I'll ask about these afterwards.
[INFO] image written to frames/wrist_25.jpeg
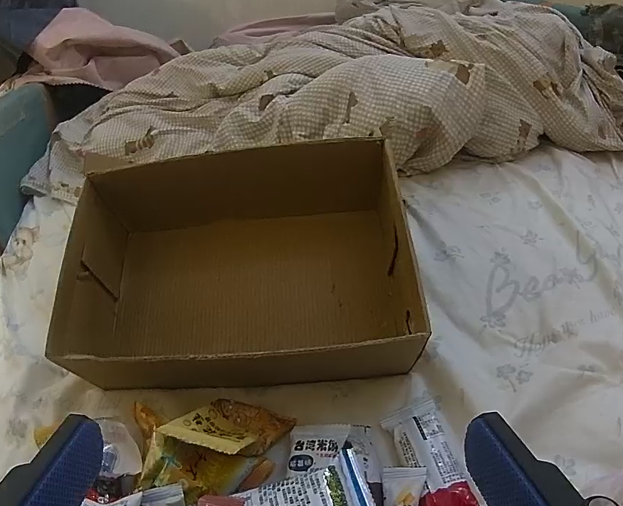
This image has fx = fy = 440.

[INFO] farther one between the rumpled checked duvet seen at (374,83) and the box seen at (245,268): the rumpled checked duvet
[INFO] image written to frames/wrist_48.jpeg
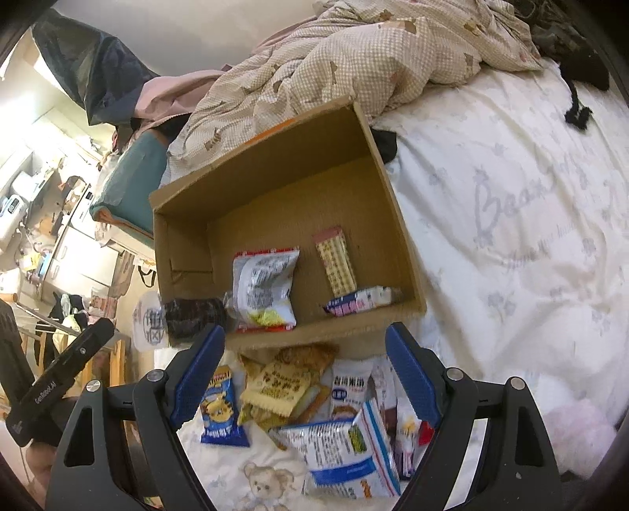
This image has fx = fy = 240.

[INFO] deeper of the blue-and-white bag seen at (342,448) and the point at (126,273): the point at (126,273)
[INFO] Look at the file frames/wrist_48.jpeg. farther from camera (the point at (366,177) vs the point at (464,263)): the point at (366,177)
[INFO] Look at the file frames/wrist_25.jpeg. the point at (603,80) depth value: 0.616 metres
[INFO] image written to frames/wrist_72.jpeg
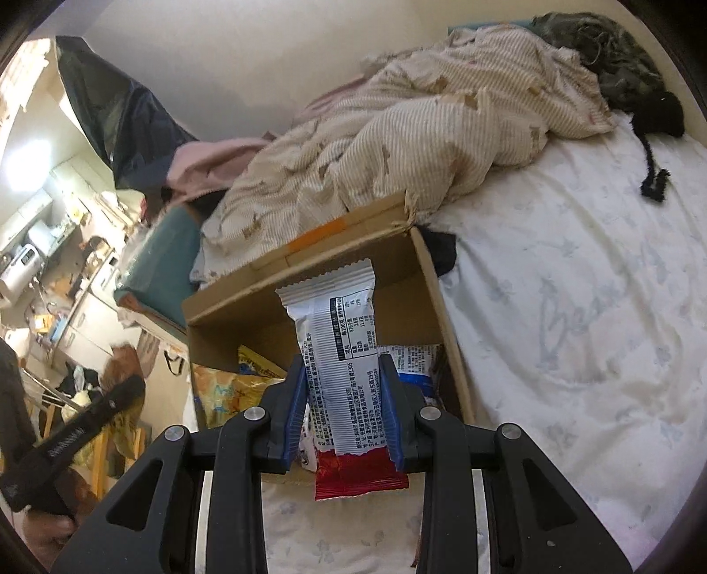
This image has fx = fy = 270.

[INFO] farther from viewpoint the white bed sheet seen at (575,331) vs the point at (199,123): the point at (199,123)
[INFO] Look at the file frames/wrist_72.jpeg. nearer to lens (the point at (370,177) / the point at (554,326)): the point at (554,326)
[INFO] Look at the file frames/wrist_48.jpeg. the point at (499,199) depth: 0.202 metres
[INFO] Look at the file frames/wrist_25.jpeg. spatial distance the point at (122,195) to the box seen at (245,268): 0.143 metres
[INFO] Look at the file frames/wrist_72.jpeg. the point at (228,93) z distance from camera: 1.146 metres
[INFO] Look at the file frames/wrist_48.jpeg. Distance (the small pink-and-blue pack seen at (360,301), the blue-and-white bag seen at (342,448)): 0.143 metres
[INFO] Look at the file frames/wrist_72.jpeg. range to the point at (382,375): 0.106 metres
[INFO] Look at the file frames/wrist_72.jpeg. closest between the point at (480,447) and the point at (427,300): the point at (480,447)
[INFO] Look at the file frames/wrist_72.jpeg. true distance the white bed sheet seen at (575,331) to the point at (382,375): 0.233 metres
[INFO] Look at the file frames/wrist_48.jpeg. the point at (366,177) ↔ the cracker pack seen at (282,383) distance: 0.243 metres
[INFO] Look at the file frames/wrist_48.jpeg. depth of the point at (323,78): 0.353 metres
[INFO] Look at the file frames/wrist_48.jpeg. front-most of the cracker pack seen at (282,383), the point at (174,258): the cracker pack seen at (282,383)
